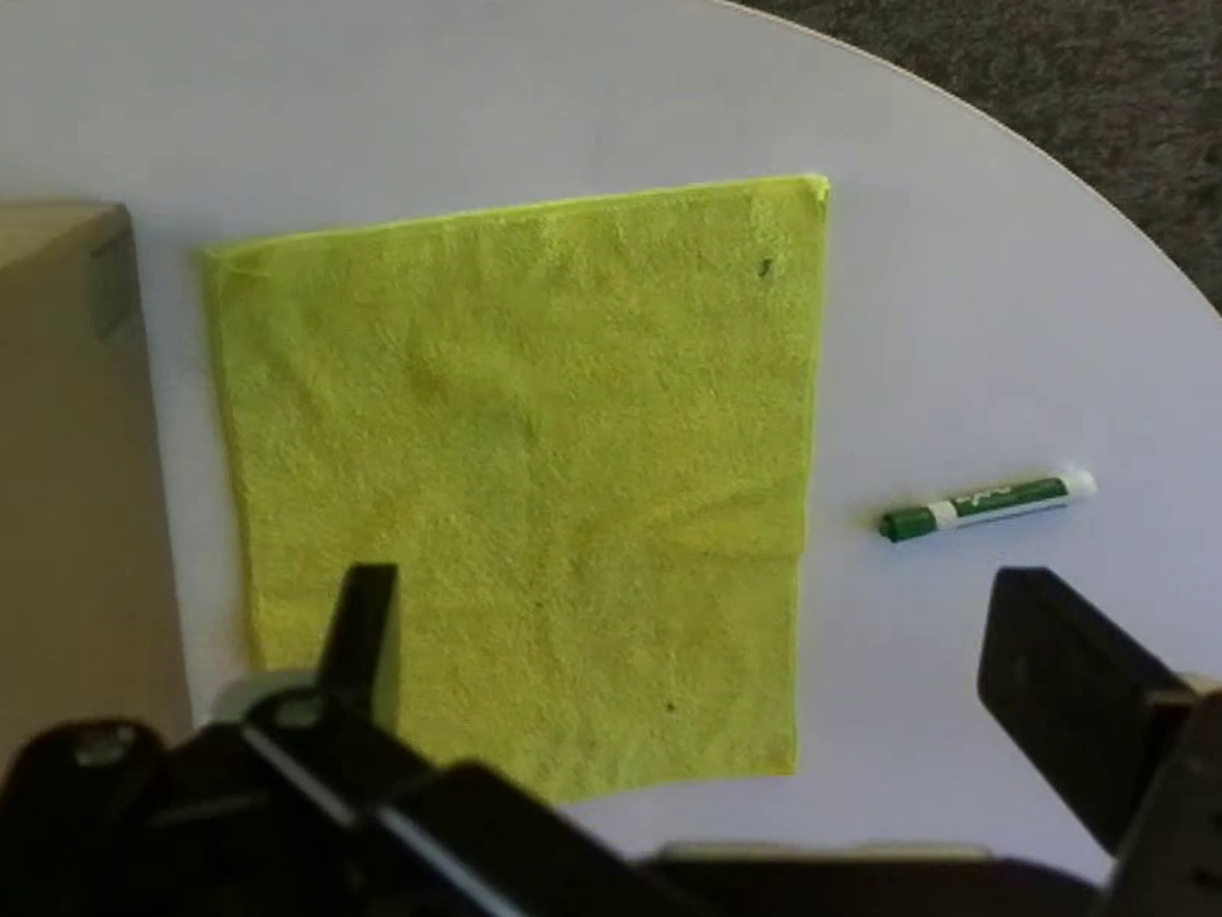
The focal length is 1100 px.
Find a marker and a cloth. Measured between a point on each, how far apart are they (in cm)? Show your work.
Marker: pixel (987, 503), depth ≈ 61.8 cm
Cloth: pixel (531, 445), depth ≈ 58.8 cm
Difference across the image ≈ 26.0 cm
Depth difference = 61.8 - 58.8 = 3.0 cm
Straight-line distance = sqrt(difference across the image^2 + depth difference^2) = sqrt(26.0^2 + 3.0^2) = 26.2 cm
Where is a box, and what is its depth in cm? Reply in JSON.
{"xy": [60, 503], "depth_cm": 40.3}
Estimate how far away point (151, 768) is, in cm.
10.6
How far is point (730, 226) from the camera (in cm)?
55.3
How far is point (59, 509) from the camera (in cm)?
40.2
